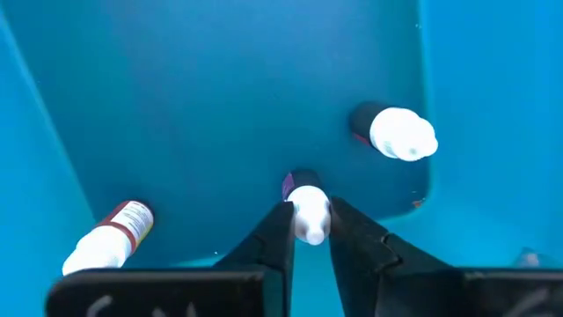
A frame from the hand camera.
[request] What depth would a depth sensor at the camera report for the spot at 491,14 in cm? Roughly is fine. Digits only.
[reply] 12
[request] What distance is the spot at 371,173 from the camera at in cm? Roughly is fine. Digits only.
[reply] 14
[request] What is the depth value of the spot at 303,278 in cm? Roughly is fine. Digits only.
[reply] 15
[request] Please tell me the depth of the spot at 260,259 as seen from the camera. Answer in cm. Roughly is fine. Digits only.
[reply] 6
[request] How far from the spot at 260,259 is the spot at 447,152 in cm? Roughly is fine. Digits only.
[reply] 12
